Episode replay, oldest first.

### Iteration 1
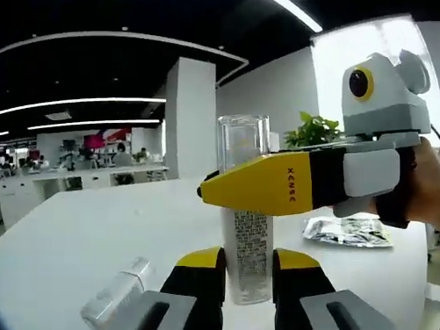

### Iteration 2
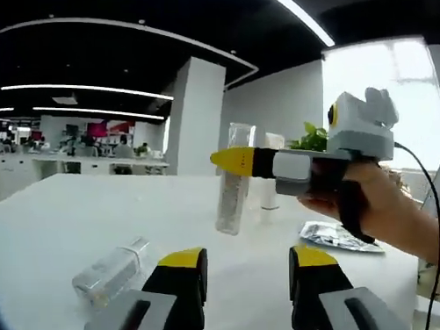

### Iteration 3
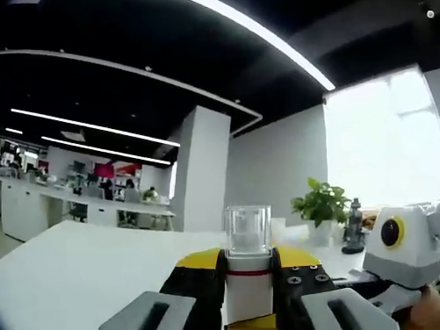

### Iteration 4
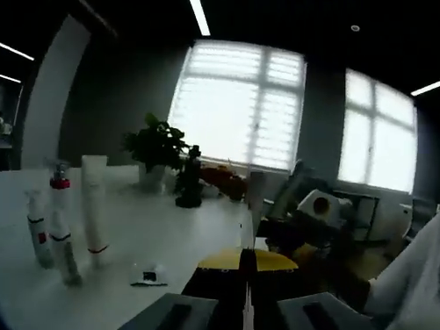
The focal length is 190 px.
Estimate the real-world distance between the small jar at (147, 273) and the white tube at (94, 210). 0.14 m
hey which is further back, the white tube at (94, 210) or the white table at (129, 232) The white table
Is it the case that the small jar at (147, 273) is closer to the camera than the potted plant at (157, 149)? Yes
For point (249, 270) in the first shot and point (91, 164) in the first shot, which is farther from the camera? Point (91, 164) in the first shot
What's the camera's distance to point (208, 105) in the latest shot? 2.35 m
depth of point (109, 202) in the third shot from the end 0.42 m
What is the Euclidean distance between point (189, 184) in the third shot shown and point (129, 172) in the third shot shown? 2.92 m
